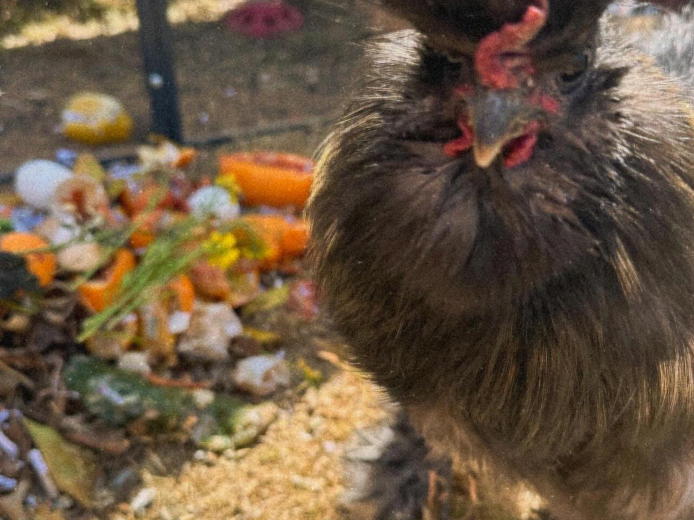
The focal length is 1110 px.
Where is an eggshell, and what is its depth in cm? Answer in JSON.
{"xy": [39, 182], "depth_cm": 90.3}
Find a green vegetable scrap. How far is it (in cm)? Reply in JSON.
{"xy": [161, 404], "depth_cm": 79.8}
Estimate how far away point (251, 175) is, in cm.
98.3
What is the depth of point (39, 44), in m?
1.119
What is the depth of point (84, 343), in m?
0.821
